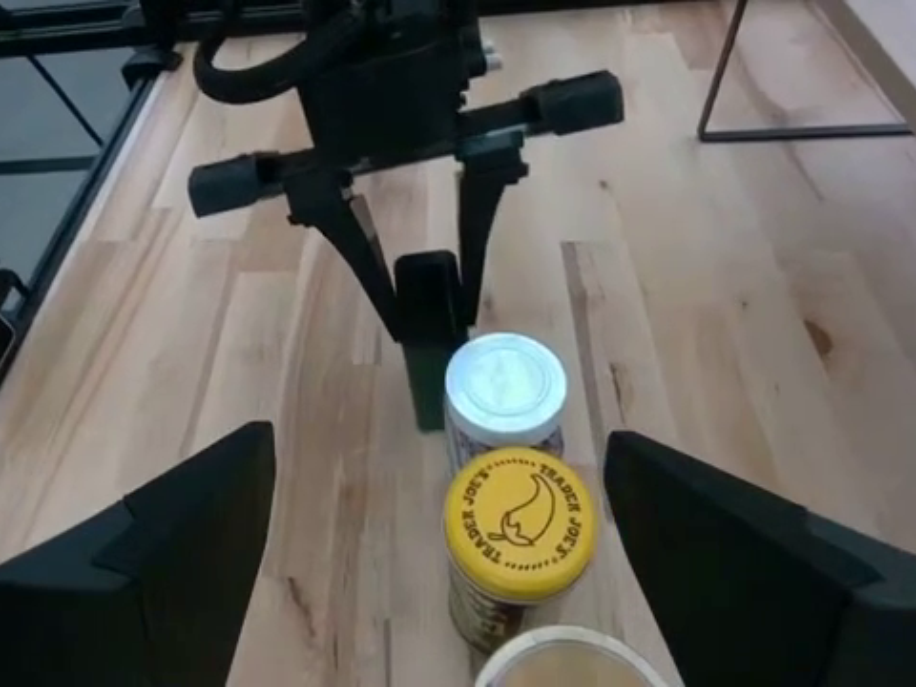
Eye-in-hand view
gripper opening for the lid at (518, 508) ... 4.7cm
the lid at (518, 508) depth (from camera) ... 19.7cm
